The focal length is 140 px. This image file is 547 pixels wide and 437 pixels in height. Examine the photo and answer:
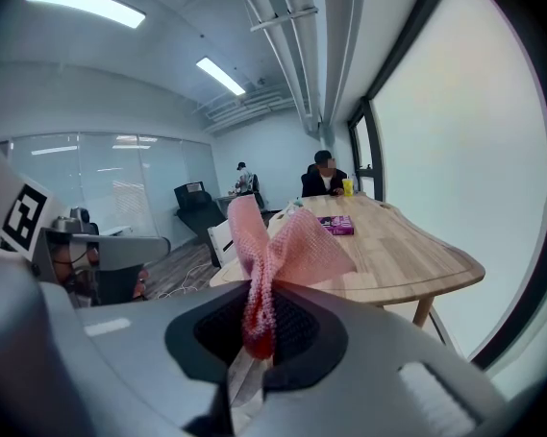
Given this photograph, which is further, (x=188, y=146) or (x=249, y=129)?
(x=249, y=129)

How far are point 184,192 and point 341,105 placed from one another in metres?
2.738

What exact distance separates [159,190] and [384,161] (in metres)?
3.522

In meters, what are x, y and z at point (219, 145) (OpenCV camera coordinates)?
(-1.567, -2.143, 3.756)

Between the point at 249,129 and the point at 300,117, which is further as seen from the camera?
the point at 249,129

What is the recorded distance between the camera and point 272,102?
2.709 m

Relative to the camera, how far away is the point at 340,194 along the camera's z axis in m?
1.360

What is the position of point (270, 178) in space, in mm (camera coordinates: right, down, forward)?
(-69, -1064, 3711)

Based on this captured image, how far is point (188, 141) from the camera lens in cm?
290.8

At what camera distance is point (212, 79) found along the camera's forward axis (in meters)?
2.011

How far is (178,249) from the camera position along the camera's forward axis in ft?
8.179

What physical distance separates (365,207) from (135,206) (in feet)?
10.034

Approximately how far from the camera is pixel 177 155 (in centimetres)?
262.3

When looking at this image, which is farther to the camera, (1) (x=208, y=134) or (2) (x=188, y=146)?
(1) (x=208, y=134)

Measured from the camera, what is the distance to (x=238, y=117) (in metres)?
3.072

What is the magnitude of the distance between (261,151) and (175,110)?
2369 mm

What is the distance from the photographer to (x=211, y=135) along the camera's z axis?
367.0 cm

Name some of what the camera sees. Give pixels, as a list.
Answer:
- cloth (279,249)
